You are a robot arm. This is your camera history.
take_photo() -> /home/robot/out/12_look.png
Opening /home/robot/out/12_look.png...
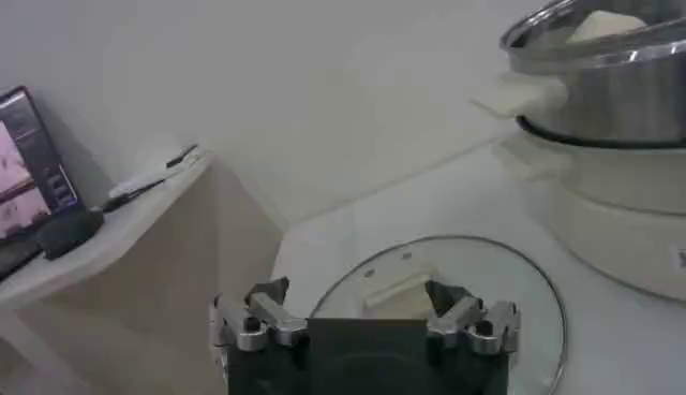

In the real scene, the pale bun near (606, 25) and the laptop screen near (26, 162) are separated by 87 cm, point to point.
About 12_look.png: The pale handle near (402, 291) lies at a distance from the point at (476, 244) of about 14 cm.
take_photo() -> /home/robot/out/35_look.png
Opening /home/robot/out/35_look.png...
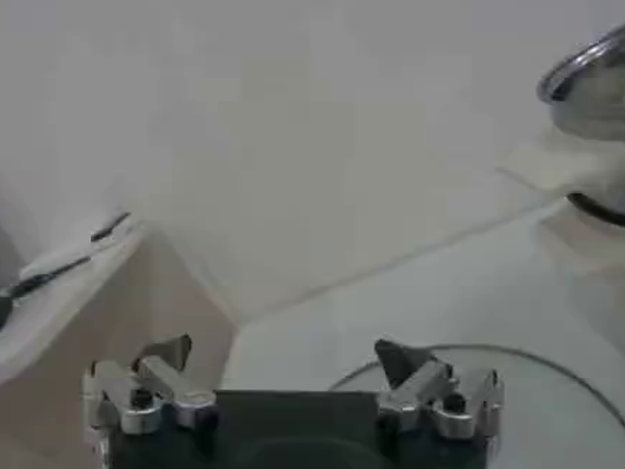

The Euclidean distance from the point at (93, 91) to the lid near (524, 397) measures 62 cm.
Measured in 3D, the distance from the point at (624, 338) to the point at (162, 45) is 59 cm.
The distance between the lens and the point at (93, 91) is 62 cm.
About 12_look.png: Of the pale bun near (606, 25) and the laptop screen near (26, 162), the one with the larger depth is the laptop screen.
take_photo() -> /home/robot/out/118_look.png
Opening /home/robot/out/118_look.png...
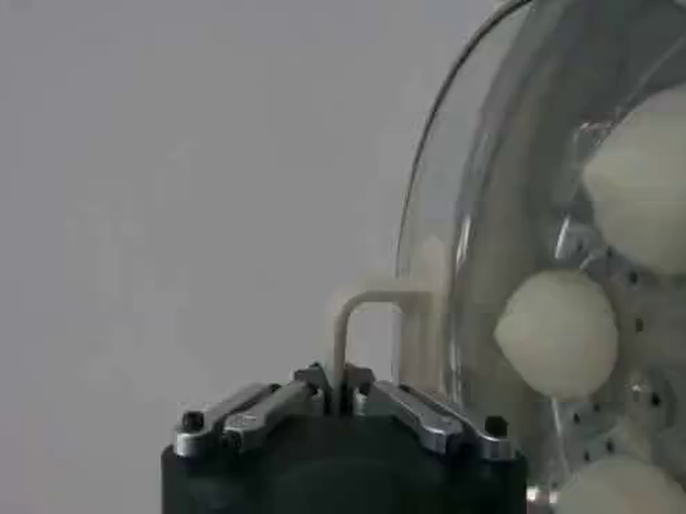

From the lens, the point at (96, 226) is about 50 cm away.
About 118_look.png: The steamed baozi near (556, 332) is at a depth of 27 cm.
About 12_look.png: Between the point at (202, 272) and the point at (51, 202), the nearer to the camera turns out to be the point at (51, 202).
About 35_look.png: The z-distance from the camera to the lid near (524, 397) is 40 cm.
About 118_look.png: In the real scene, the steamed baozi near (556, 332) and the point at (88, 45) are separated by 51 cm, point to point.
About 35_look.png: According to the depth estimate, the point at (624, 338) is 39 cm from the camera.
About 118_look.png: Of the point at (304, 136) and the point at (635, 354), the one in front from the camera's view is the point at (635, 354).
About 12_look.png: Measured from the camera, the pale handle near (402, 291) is 36 cm away.
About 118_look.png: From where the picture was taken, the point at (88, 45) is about 47 cm away.
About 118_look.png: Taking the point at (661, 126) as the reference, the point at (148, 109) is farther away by 28 cm.
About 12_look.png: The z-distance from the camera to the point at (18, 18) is 59 cm.
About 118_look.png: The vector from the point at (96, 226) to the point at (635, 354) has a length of 51 cm.
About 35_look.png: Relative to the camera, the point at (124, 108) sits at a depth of 63 cm.
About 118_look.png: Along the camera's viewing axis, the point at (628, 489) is 21 cm out.
